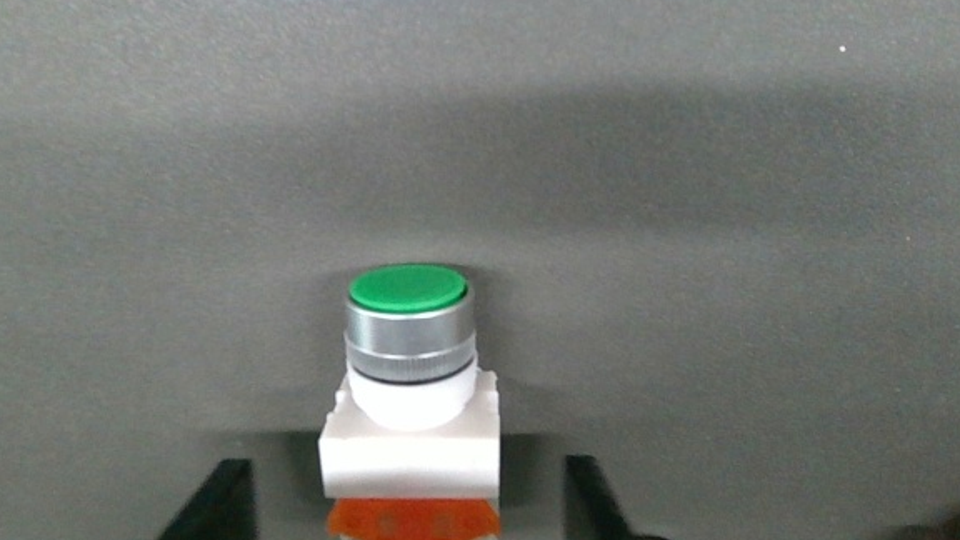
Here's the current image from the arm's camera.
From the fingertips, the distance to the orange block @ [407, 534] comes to three centimetres.
